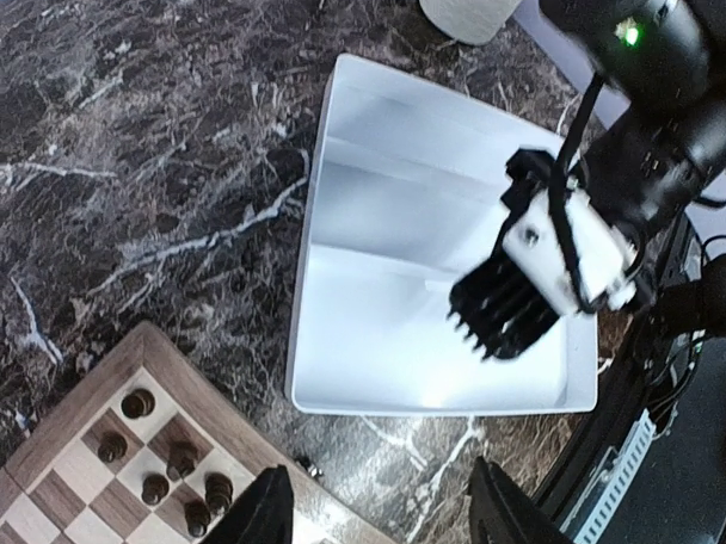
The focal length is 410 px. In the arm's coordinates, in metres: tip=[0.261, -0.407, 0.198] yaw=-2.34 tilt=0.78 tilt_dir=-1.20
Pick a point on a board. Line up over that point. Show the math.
Board: at (67, 501)
Going straight down, the gripper lands at: (276, 418)
Gap right in the image ≈ -0.138 m
Gap up in the image ≈ -0.060 m
Image right, in the arm's axes = (cos(yaw), sin(yaw)) = (cos(-2.34), sin(-2.34)) = (-0.696, -0.718)
Image up, in the arm's axes = (-sin(yaw), cos(yaw)) = (0.718, -0.696)
Move = gap right × image right + gap up × image up = -0.138 × (-0.696, -0.718) + (-0.060) × (0.718, -0.696) = (0.053, 0.141) m
Goal = tip + move = (0.261, -0.407) + (0.053, 0.141) = (0.314, -0.266) m
Length of the move = √(0.053² + 0.141²) = 0.151 m
Lined up before the move (within 0.02 m)? 0.151 ≥ 0.02, so no
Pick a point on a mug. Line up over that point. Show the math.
Mug: at (468, 10)
Going straight down, the gripper lands at: (276, 418)
Gap right in the image ≈ 0.163 m
Gap up in the image ≈ 0.384 m
Image right, in the arm's axes = (cos(yaw), sin(yaw)) = (cos(-2.34), sin(-2.34)) = (-0.696, -0.718)
Image up, in the arm's axes = (-sin(yaw), cos(yaw)) = (0.718, -0.696)
Move = gap right × image right + gap up × image up = 0.163 × (-0.696, -0.718) + 0.384 × (0.718, -0.696) = (0.162, -0.384) m
Goal = tip + move = (0.261, -0.407) + (0.162, -0.384) = (0.423, -0.791) m
Length of the move = √(0.162² + (-0.384)²) = 0.417 m
Lined up before the move (within 0.02 m)? 0.417 ≥ 0.02, so no
